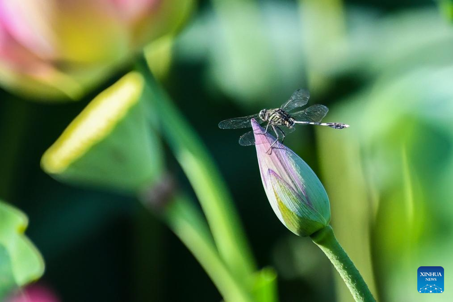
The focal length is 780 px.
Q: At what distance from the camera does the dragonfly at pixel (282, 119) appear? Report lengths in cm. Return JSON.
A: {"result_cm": 44.1}
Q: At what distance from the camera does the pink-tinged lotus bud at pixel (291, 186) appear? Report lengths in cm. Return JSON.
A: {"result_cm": 37.8}
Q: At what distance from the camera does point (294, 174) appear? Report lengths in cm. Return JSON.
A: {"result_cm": 37.9}
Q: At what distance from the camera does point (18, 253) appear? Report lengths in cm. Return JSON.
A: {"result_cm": 49.7}
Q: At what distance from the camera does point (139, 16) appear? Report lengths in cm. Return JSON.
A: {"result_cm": 50.7}
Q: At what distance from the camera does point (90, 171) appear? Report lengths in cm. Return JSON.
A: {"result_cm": 46.3}
